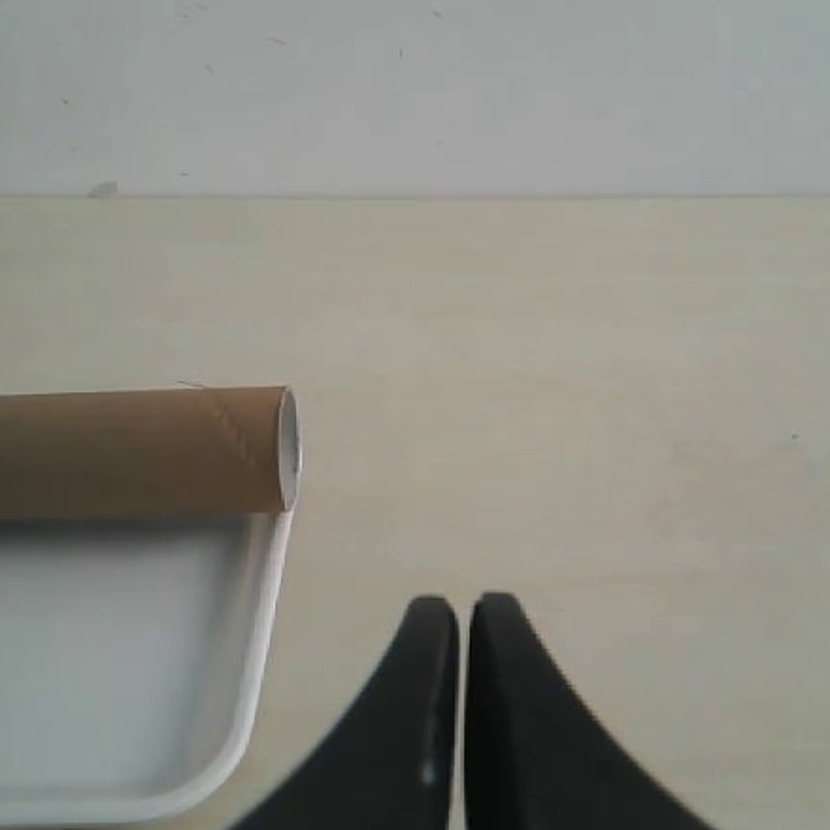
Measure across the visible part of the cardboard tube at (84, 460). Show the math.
True size ≈ 4.6 cm
Endpoints: (82, 395), (87, 517)
Size in the image = sqrt((87 - 82)^2 + (517 - 395)^2) = 122 px
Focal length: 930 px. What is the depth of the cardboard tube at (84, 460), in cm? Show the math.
Distance = focal length * true size / size in the image = 930 * 4.6 / 122 = 35.1 cm
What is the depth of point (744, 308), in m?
0.55
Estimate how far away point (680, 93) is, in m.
0.62
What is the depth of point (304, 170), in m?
0.65
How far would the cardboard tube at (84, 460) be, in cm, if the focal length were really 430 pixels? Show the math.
Distance = focal length * true size / size in the image = 430 * 4.6 / 122 = 16.2 cm
